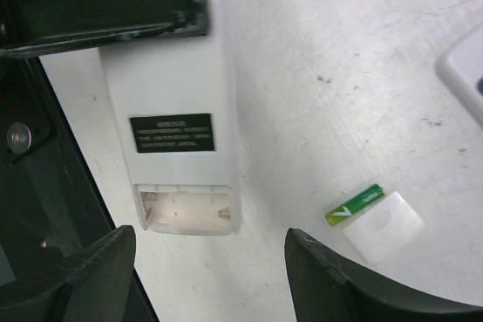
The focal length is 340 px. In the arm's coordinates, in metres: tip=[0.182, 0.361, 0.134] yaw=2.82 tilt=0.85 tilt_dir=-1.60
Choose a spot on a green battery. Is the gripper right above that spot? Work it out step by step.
Green battery: pixel (372, 194)
Spot straight below the gripper: (223, 227)
Offset right in the image ≈ 0.080 m
Offset up in the image ≈ 0.013 m
Image right, in the arm's axes = (cos(yaw), sin(yaw)) = (cos(2.82), sin(2.82)) = (-0.949, 0.316)
Image up, in the arm's axes = (-sin(yaw), cos(yaw)) = (-0.316, -0.949)
Move = offset right × image right + offset up × image up = 0.080 × (-0.949, 0.316) + 0.013 × (-0.316, -0.949) = (-0.080, 0.013) m
Goal = tip + move = (0.182, 0.361) + (-0.080, 0.013) = (0.102, 0.374) m
Length of the move = √((-0.080)² + 0.013²) = 0.081 m
Lined up (within 0.02 m)? 0.081 ≥ 0.02, so no
